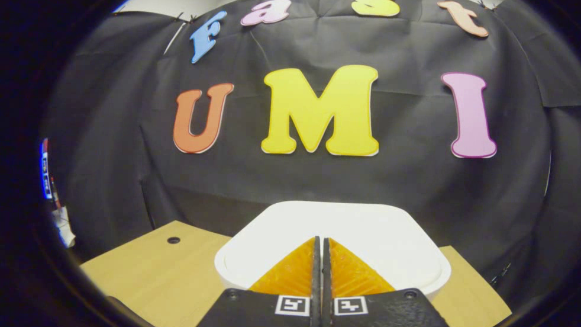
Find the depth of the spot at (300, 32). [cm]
52.1
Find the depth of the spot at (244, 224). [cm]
61.8
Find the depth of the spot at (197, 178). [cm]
65.1
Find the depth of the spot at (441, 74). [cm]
36.8
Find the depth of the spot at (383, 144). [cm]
45.4
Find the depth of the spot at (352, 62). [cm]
46.9
